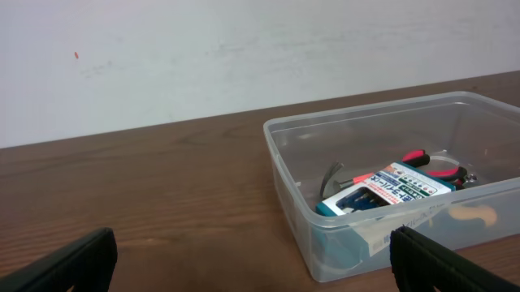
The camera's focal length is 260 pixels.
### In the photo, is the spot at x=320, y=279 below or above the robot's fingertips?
Below

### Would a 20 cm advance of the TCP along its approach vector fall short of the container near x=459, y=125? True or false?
True

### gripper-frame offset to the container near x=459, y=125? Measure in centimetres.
Right 28.9 cm / down 6.8 cm / forward 28.7 cm

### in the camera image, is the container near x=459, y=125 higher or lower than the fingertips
Higher

